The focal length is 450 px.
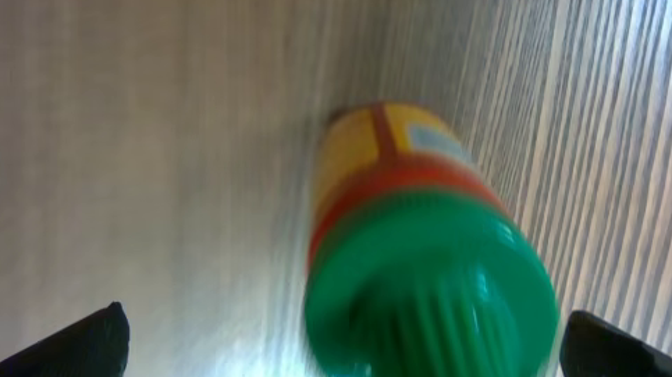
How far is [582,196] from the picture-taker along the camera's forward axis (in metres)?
0.216

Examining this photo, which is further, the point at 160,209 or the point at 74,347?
the point at 160,209

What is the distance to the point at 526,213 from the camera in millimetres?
220

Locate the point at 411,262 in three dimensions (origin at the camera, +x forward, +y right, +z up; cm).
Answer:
(10.0, 1.7, -1.6)

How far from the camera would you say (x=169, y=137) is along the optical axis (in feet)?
0.729

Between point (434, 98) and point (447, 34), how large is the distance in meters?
0.030

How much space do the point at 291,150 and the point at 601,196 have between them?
0.500 ft

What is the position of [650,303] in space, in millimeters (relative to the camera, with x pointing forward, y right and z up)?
(227, 160, -59)

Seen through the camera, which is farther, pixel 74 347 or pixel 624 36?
pixel 624 36

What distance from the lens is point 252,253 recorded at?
23.4cm

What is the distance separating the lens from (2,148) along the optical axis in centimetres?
22.9

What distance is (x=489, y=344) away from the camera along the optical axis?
0.094 meters

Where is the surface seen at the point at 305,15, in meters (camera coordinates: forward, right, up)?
(0.205, -0.014, 0.080)

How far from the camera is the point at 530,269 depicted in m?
0.104

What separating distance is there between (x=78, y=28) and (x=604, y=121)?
253 millimetres

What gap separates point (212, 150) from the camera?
22.2cm

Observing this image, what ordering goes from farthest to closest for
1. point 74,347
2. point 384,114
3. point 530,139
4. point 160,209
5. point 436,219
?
point 160,209 → point 530,139 → point 384,114 → point 436,219 → point 74,347

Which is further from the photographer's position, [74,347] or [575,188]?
[575,188]

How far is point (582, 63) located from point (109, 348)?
21.3cm

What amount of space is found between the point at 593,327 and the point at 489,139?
140 mm

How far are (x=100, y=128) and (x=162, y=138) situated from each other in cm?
3.1

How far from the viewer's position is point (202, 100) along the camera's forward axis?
0.217 meters

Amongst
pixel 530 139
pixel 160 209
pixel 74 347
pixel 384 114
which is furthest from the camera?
pixel 160 209
